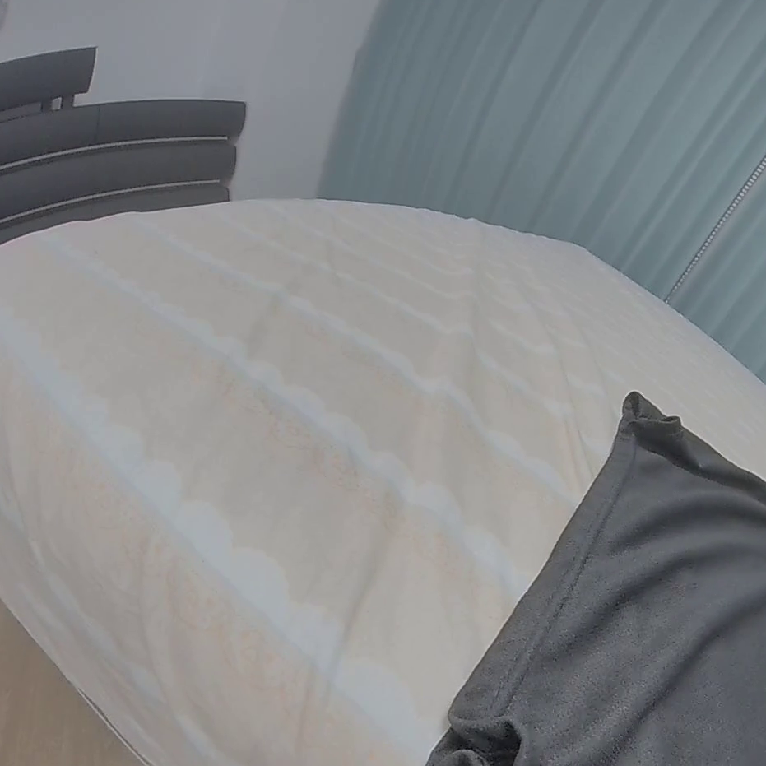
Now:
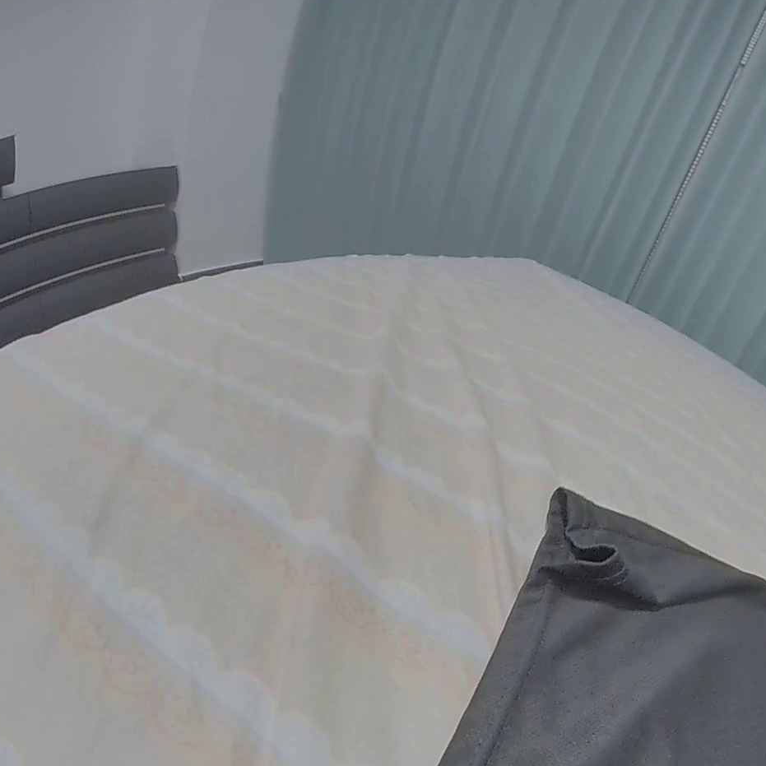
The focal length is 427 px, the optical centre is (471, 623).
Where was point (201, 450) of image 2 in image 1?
[334, 316]
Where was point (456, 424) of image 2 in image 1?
[533, 351]
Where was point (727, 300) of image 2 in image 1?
[758, 316]
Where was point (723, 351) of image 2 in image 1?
[746, 363]
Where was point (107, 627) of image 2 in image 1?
[267, 406]
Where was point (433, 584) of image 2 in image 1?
[526, 444]
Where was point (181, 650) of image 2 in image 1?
[336, 433]
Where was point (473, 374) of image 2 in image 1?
[541, 321]
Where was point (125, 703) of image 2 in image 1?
[286, 456]
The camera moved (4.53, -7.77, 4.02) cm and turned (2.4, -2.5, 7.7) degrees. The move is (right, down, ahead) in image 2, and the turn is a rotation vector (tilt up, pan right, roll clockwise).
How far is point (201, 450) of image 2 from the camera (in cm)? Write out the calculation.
In image 1: (334, 316)
Lens distortion: too large to triangulate
Estimated depth ≈ 19.9 cm
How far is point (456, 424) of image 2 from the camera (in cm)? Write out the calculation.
In image 1: (533, 351)
Lens distortion: too large to triangulate
Estimated depth ≈ 27.9 cm
